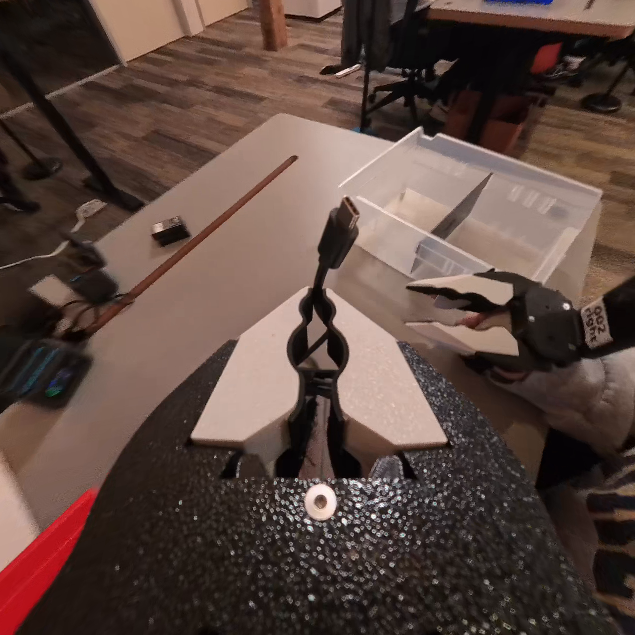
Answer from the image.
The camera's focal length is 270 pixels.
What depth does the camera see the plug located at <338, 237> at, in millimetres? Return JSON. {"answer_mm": 108}
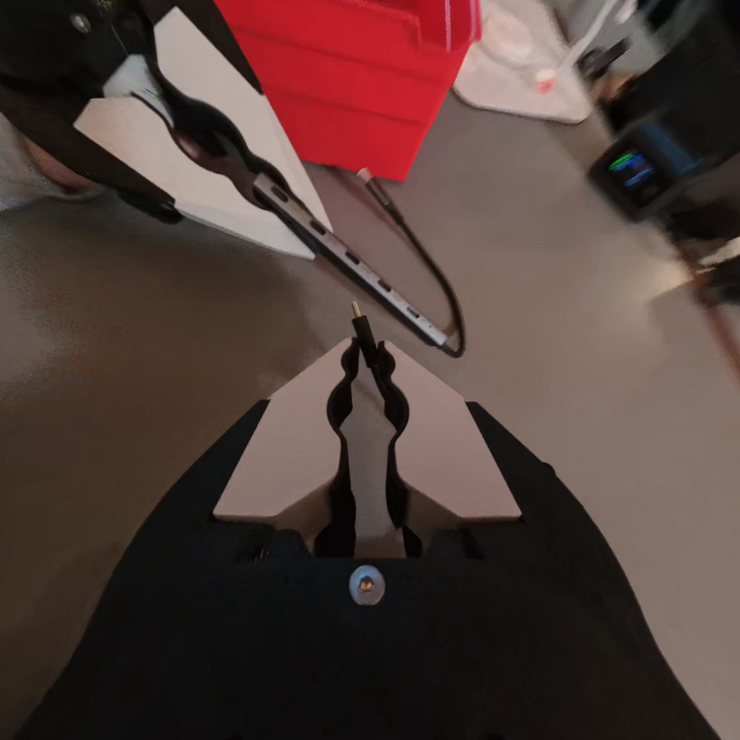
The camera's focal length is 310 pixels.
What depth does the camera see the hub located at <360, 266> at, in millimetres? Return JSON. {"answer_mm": 159}
